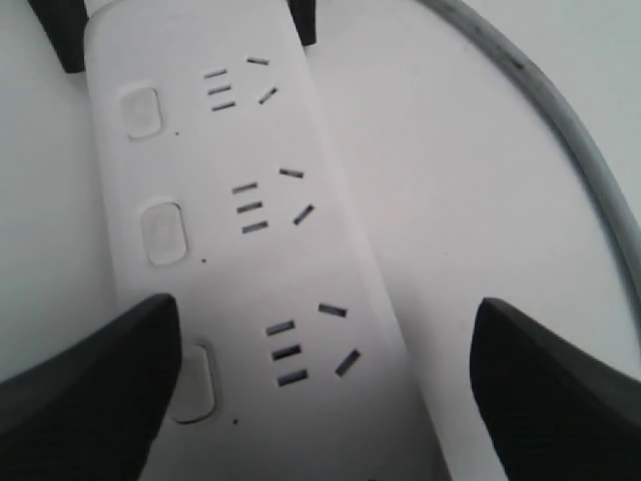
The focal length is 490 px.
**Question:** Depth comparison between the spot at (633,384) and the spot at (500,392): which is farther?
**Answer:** the spot at (500,392)

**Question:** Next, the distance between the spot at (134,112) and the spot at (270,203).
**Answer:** about 5.3cm

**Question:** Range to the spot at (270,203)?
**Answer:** about 13.4cm

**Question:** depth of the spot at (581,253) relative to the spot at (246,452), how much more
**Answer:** about 4.5cm

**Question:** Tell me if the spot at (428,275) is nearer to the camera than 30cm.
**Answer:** yes

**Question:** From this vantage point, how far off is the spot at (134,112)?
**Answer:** about 15.0cm

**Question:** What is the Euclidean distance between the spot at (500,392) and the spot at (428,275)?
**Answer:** about 5.5cm

